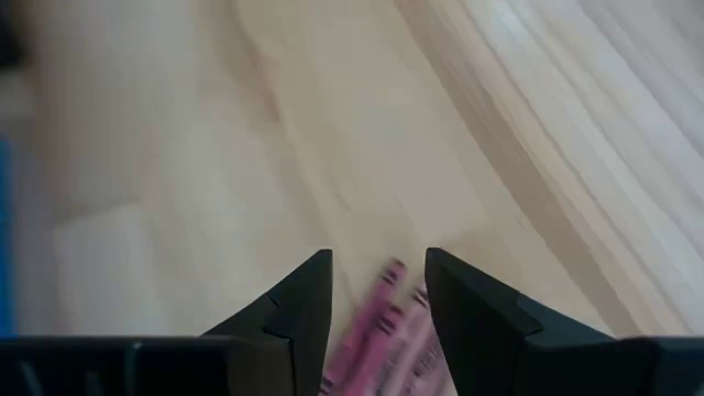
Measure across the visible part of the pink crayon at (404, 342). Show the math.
Physical span ≈ 1.5 cm
Edges: (393, 337), (420, 350)
Span in the image = √((420 - 393)² + (350 - 337)²) = 30 px
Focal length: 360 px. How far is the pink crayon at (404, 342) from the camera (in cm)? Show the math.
Distance = focal length × physical span / span in the image = 360 × 1.5 / 30 = 18.0 cm
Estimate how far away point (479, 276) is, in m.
0.084
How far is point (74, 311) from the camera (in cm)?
17.4
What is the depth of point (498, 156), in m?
0.226
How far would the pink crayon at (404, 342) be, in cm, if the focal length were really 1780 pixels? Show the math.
Distance = focal length × physical span / span in the image = 1780 × 1.5 / 30 = 89.0 cm
